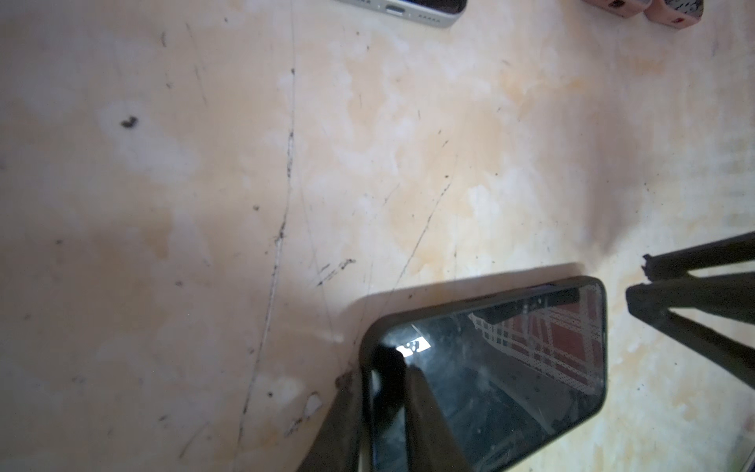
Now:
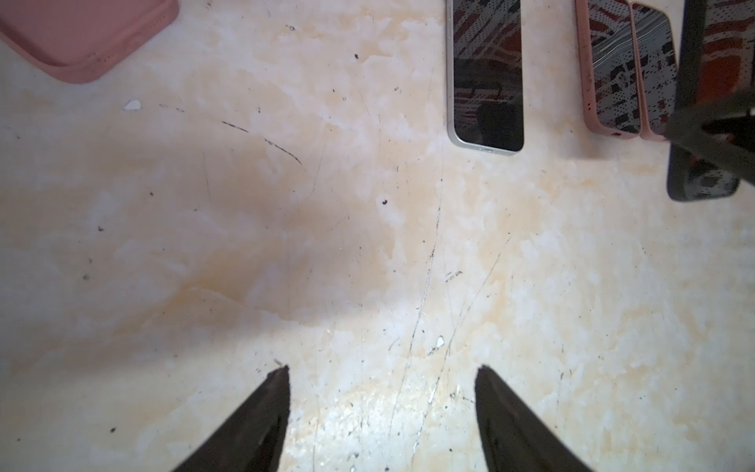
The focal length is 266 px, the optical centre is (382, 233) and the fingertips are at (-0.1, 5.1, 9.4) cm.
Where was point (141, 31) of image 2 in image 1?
out of view
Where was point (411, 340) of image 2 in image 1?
[241, 421]
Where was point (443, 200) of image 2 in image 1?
[300, 117]
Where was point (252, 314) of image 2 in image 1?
out of view
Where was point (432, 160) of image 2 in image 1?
[265, 25]
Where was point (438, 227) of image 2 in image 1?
[291, 176]
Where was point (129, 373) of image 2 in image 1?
out of view
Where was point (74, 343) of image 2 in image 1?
out of view
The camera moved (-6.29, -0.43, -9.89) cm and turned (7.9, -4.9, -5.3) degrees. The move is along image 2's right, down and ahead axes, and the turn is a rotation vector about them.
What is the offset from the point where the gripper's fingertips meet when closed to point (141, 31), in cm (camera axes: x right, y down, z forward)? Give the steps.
In image 1: out of view, so can't triangulate
Depth by eye ≈ 14.0 cm
Right of the camera ≈ -12.7 cm
Down from the camera ≈ -10.0 cm
Offset = (right, down, depth) − fingertips = (-12.7, -10.0, 14.0) − (-0.1, 5.1, 9.4) = (-12.6, -15.1, 4.6) cm
If I closed now, would that point be between the fingertips? no
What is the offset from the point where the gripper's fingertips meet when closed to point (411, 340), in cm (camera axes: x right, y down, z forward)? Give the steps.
In image 1: (241, 421)
Lens distortion: small
With the camera's turn undone = (241, 421) rotated by (-7.9, 4.9, 5.3) degrees = (236, 457)
Shift in x = 236 − 411 = -175 px
Pixels from centre = 236 − 382 = -146 px
Depth = (focal length × move right − pixels from centre × move ahead) / shift = (266 × (-6.29) − (-146) × (-9.89)) / (-175) = (-1673.14 − 1443.94) / (-175) = -3117.08 / (-175) = 17.8 cm
Right of the camera ≈ 1.9 cm
Down from the camera ≈ 6.7 cm
Offset = (right, down, depth) − fingertips = (1.9, 6.7, 17.8) − (-0.1, 5.1, 9.4) = (2.0, 1.6, 8.4) cm
If I closed now, would that point be between the fingertips? no
